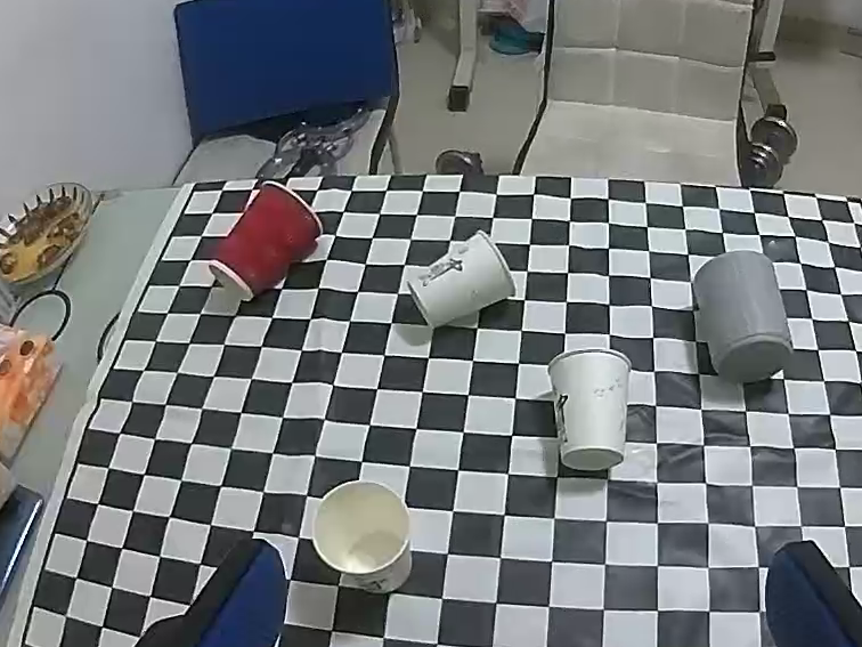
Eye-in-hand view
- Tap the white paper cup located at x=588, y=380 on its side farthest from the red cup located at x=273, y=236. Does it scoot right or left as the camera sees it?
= left
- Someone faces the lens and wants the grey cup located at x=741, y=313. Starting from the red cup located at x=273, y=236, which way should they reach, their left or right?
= left
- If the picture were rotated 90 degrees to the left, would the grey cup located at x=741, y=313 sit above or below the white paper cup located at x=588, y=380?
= above
